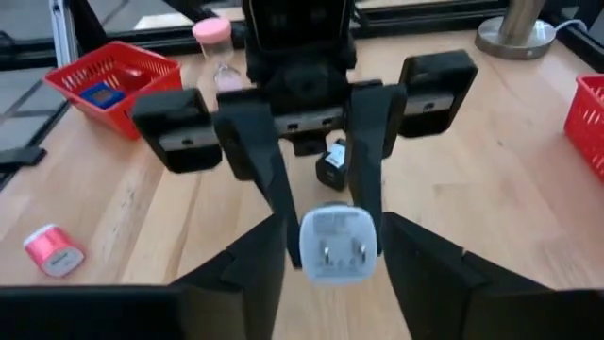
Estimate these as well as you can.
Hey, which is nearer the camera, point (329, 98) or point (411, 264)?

Point (411, 264)

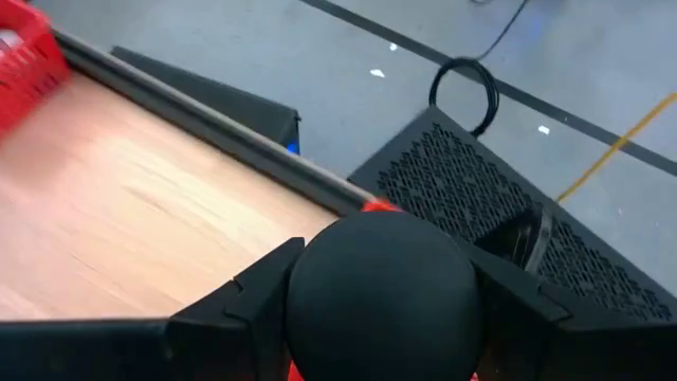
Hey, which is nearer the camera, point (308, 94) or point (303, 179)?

Point (303, 179)

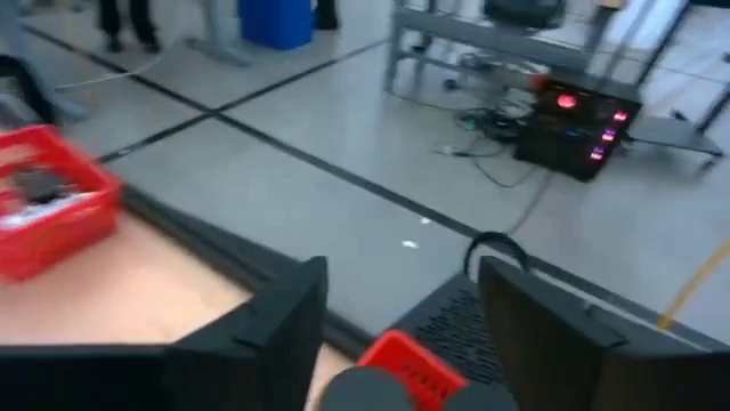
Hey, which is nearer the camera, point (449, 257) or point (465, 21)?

Point (449, 257)

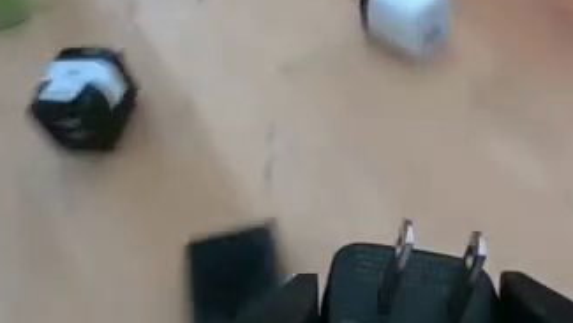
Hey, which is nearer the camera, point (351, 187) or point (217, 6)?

Point (351, 187)

